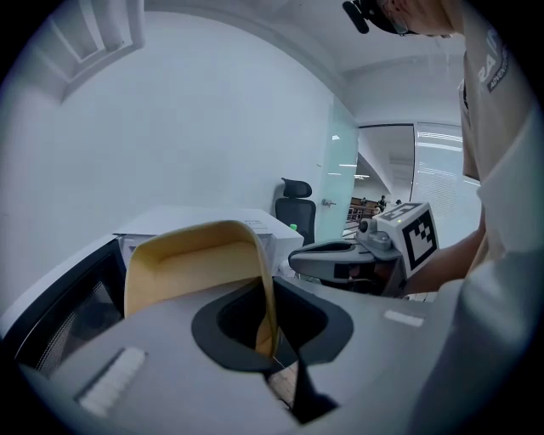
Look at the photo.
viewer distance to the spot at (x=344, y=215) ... 185.8 centimetres
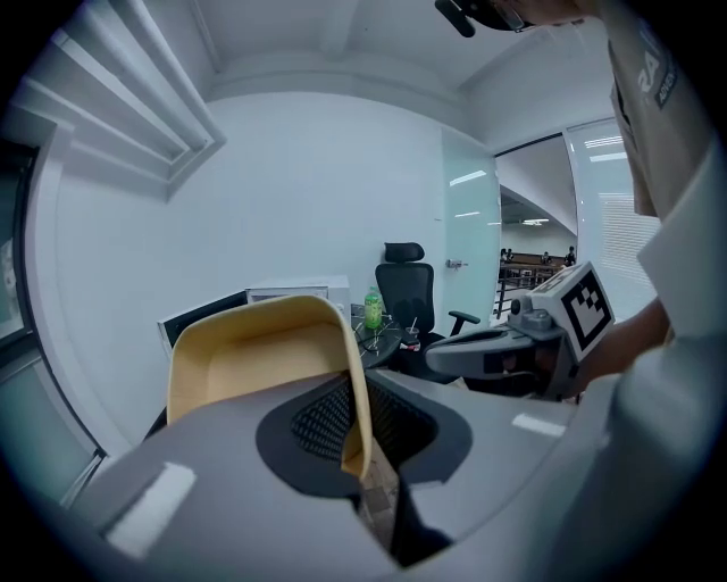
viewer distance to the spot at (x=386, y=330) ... 83.7 centimetres
